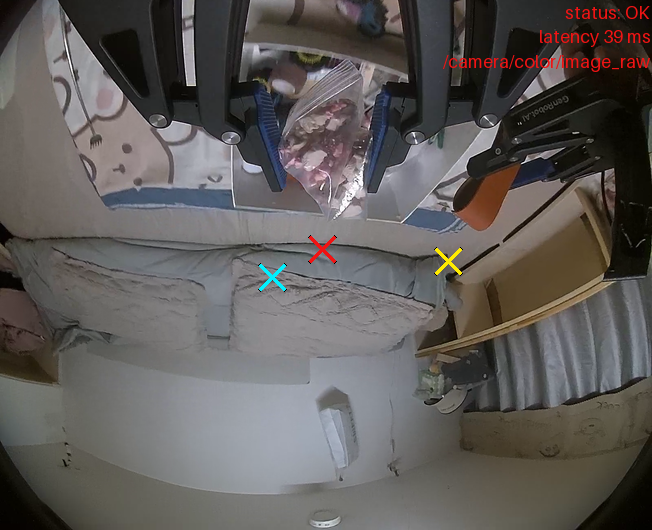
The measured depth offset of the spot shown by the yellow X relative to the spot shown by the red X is 11.5 centimeters.
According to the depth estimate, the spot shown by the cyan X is 73.4 centimeters from the camera.
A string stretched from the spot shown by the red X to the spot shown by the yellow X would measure 48.8 centimeters.
